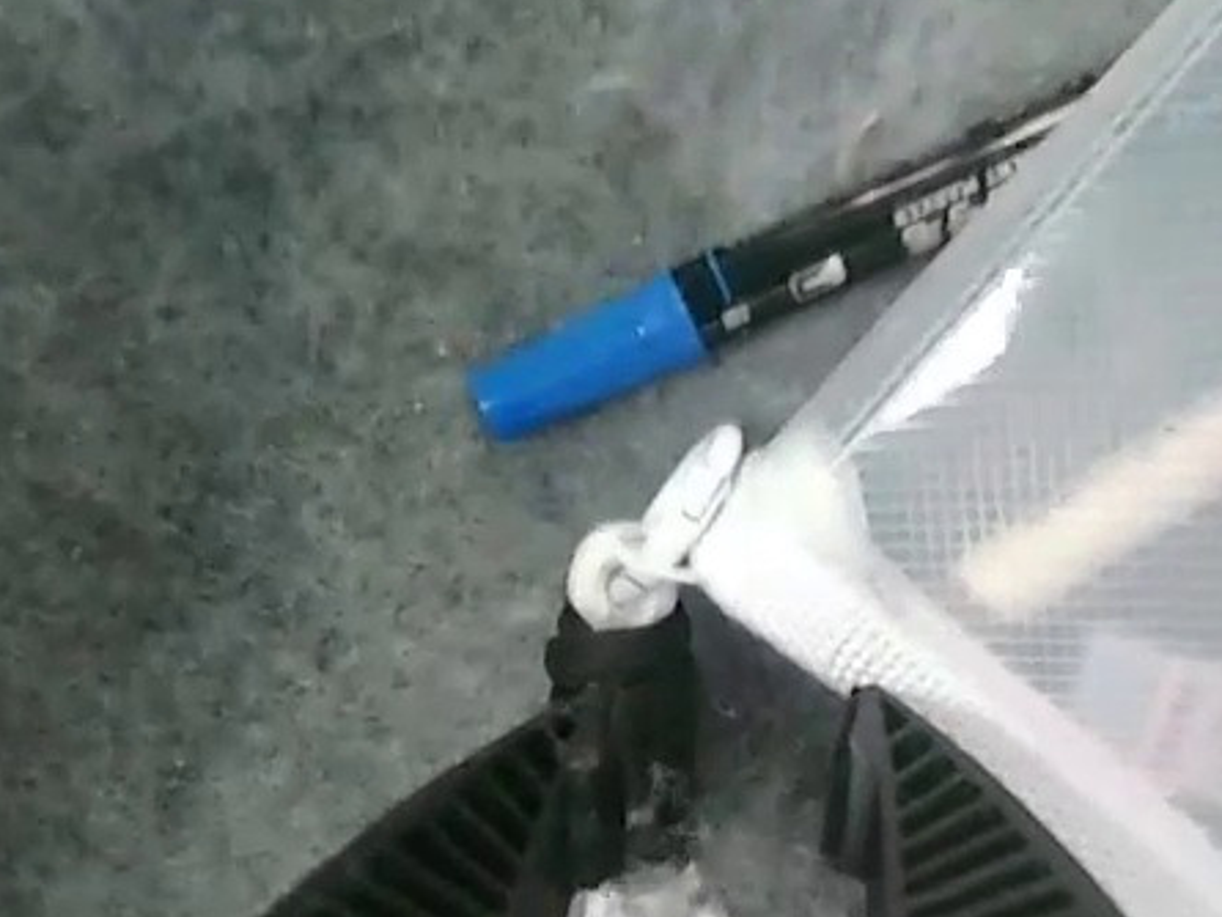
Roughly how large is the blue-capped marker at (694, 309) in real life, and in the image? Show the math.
Physical size: about 6.5 cm
Opposite edges: (477, 413), (1023, 153)
Size in the image = sqrt((1023 - 477)^2 + (413 - 153)^2) = 605 px
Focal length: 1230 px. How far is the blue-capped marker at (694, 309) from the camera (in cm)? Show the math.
Depth = focal length * physical size / size in the image = 1230 * 6.5 / 605 = 13.2 cm
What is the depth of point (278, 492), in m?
0.142
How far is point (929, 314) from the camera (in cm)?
13.4
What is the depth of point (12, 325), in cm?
13.8
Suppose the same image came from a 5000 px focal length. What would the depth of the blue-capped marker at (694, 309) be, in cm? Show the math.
Depth = focal length * physical size / size in the image = 5000 * 6.5 / 605 = 53.7 cm
